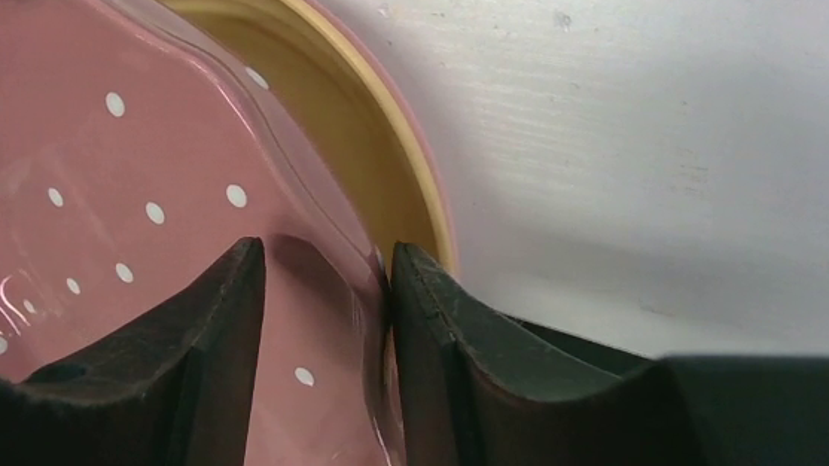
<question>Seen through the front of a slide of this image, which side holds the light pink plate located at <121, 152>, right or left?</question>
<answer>Left</answer>
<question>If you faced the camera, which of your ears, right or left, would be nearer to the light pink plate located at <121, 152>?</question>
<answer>Right</answer>
